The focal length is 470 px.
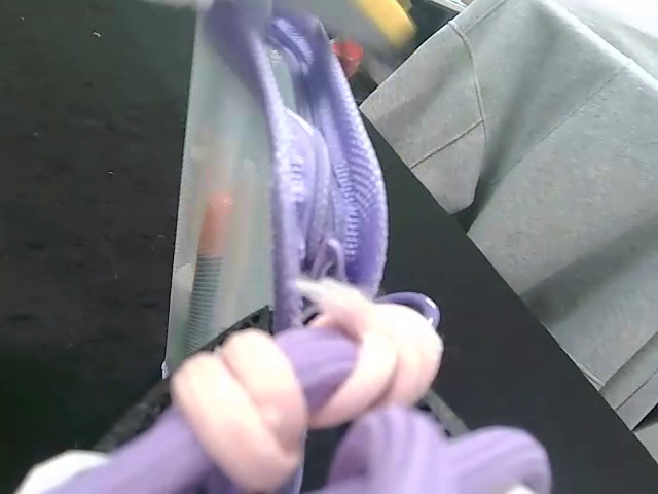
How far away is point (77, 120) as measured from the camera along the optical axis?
14.88 inches

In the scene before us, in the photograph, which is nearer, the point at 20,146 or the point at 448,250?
the point at 20,146

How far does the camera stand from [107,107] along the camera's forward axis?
0.406 meters

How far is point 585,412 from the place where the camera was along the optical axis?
0.424m

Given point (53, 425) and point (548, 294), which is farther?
point (548, 294)

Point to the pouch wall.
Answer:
[222,205]

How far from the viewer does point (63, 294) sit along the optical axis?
0.272m

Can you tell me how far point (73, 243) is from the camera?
11.74 inches

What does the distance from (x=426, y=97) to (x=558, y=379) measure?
1.485ft

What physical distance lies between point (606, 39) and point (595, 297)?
350 millimetres

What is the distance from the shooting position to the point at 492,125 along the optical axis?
681 millimetres

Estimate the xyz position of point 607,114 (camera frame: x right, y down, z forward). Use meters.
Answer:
(0.357, -0.160, 0.584)

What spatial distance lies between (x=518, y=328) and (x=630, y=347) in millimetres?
255

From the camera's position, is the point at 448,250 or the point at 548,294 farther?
the point at 548,294

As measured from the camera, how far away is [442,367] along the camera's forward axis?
37.6 cm

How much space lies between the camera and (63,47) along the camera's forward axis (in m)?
0.436

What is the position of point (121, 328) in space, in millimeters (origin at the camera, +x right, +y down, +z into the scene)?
(-119, 51, 274)

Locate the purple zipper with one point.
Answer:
(344, 166)

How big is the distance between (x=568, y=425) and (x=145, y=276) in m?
0.367
